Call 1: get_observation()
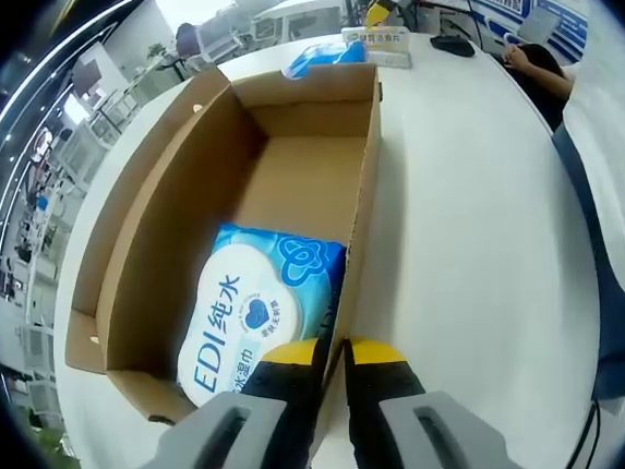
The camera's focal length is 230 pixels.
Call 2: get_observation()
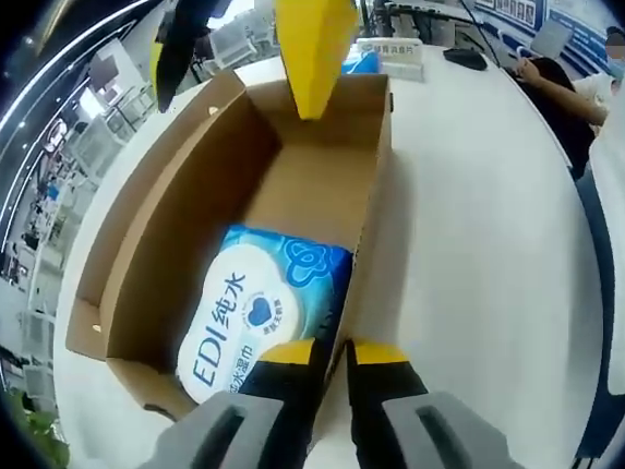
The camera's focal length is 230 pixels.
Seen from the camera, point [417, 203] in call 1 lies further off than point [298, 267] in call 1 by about 5.4 centimetres.
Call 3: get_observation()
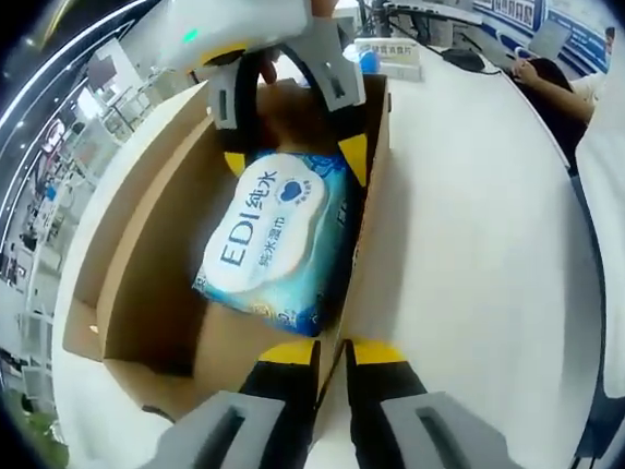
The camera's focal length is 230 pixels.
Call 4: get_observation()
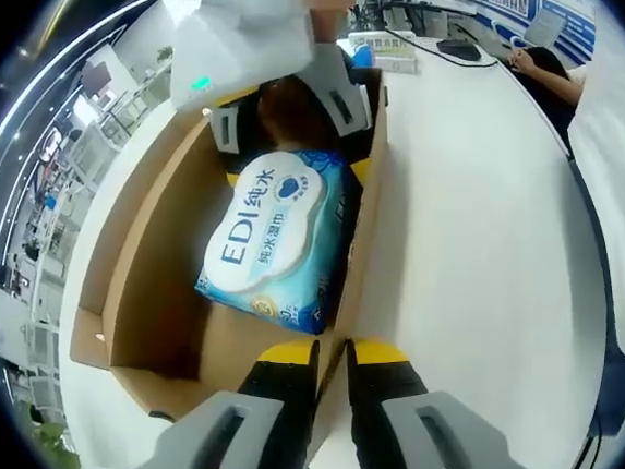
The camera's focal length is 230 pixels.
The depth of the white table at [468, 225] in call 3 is 17.1 centimetres.
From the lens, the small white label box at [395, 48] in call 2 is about 28.7 centimetres away.
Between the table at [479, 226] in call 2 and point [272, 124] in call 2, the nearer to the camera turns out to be the table at [479, 226] in call 2.
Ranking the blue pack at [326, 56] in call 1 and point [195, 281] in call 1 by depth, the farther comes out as the blue pack at [326, 56] in call 1.
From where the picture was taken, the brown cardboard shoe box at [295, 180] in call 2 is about 24.3 centimetres away.
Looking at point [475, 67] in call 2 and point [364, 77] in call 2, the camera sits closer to point [364, 77] in call 2.
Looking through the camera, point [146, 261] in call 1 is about 14.5 centimetres away.
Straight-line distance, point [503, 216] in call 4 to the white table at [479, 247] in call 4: 4.5 centimetres.
